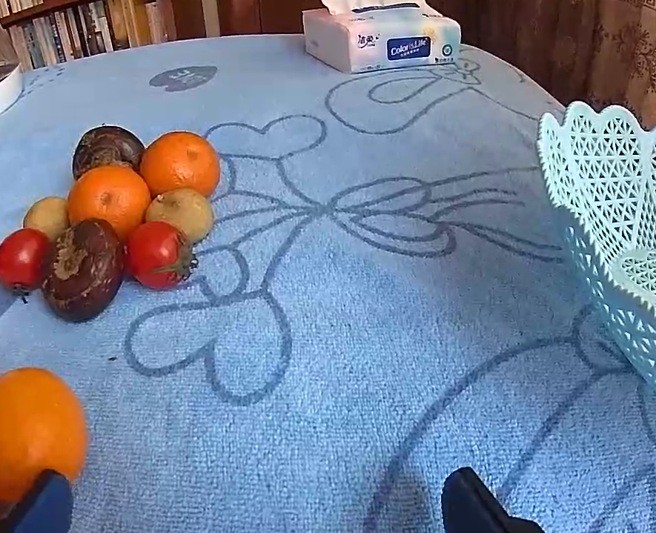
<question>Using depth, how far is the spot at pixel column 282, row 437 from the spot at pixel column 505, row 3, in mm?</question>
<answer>Around 1129 mm, point to point.</answer>
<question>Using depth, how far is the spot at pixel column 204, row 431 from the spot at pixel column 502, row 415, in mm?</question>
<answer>Around 96 mm, point to point.</answer>
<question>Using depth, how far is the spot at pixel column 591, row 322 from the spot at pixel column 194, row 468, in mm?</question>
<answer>Around 166 mm, point to point.</answer>
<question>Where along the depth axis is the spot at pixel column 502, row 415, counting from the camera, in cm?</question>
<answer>13.6 cm.</answer>
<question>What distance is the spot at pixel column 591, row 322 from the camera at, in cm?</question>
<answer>Close to 17.2 cm.</answer>
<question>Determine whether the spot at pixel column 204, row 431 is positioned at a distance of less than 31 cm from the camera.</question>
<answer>yes</answer>
